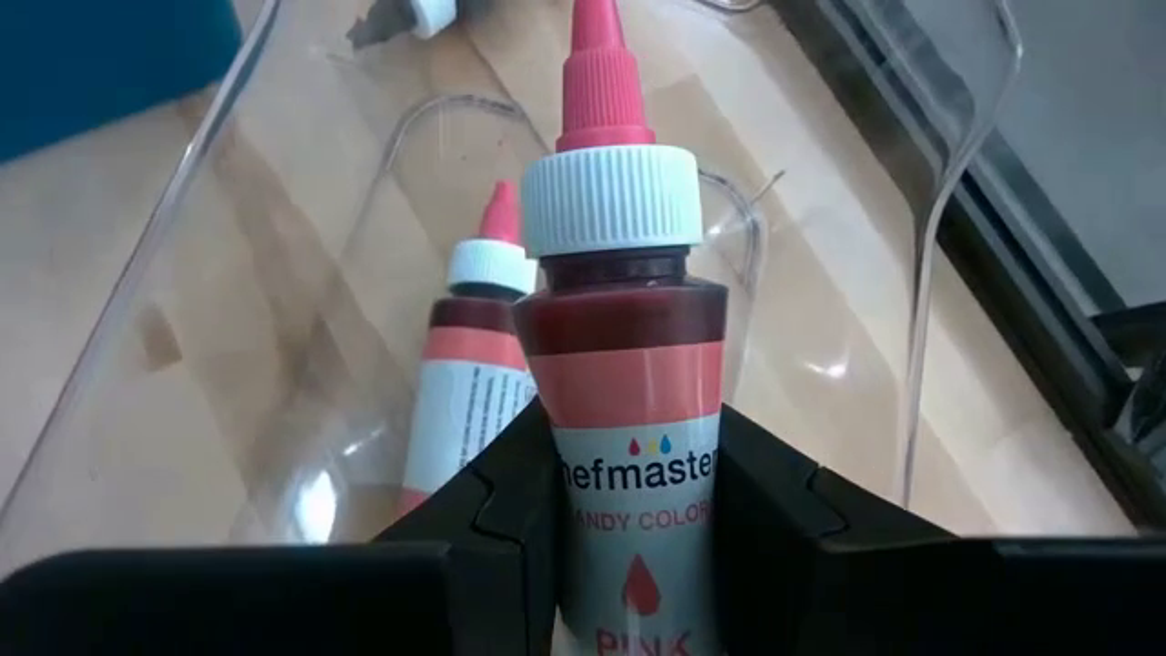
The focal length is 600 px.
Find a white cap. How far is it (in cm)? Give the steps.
Location: (609, 194)
Opposite edges: (523, 205), (699, 191)
Size in the image = √((699 - 523)² + (205 - 191)²) = 177 px
Actual size ≈ 2.5 cm
Distance from the camera = focal length × actual size / size in the image = 600 × 2.5 / 177 = 8.5 cm
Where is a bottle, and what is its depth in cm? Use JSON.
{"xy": [622, 327], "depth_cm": 7.6}
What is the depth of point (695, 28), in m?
0.255
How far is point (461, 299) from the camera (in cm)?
17.3
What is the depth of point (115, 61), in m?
0.179
